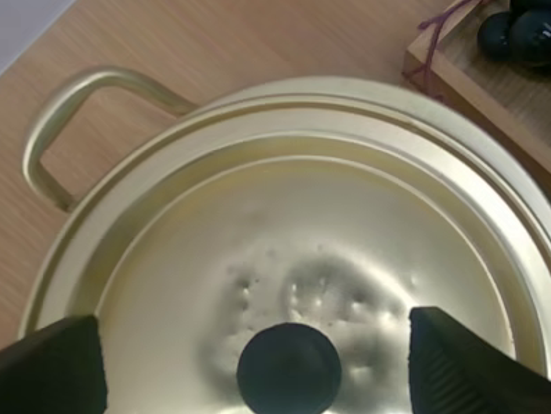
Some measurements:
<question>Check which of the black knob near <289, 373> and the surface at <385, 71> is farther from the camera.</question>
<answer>the surface at <385, 71></answer>
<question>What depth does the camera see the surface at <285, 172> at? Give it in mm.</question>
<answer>about 179 mm</answer>
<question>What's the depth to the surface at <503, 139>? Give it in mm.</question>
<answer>about 215 mm</answer>
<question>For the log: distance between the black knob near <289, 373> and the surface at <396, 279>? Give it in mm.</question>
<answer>about 48 mm</answer>
